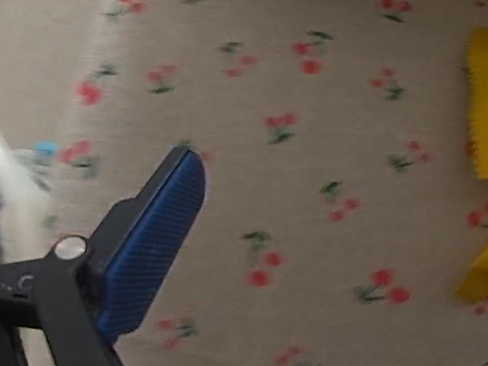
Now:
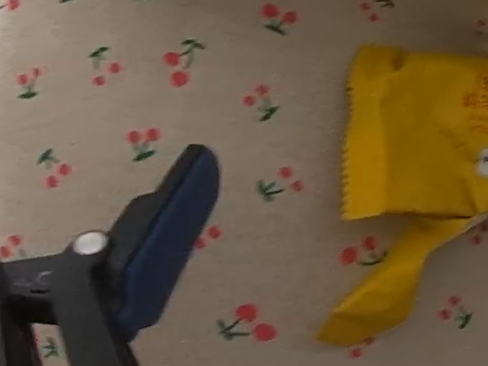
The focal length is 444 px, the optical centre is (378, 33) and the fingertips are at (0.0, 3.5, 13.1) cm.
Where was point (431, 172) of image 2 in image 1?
out of view
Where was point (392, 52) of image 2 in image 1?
out of view
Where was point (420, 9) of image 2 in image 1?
out of view
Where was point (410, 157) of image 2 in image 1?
out of view
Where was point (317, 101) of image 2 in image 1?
[438, 81]
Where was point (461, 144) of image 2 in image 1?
out of view
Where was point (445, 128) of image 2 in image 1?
out of view
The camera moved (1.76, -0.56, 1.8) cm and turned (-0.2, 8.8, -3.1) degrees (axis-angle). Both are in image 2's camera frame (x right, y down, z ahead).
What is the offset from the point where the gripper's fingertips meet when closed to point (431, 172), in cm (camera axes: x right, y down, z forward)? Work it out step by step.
Same point in image 1: out of view, so can't triangulate
Depth by eye ≈ 13.6 cm
Right of the camera ≈ 1.7 cm
Down from the camera ≈ 4.4 cm
From the fingertips = (right, down, depth) - fingertips = (1.7, 4.4, 13.6) - (0.0, 3.5, 13.1) = (1.7, 0.9, 0.5) cm
Between the fingers? maybe
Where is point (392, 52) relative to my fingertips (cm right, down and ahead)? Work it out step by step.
Same point in image 1: out of view, so can't triangulate
Depth by eye ≈ 16.5 cm
Right of the camera = (x - centre x) × depth / focal length = (392 - 378) × 16.5 / 444 = 0.5 cm
Down from the camera = (y - centre y) × depth / focal length = (52 - 33) × 16.5 / 444 = 0.7 cm
From the fingertips = (right, down, depth) - fingertips = (0.5, 0.7, 16.5) - (0.0, 3.5, 13.1) = (0.5, -2.8, 3.4) cm
Between the fingers? no
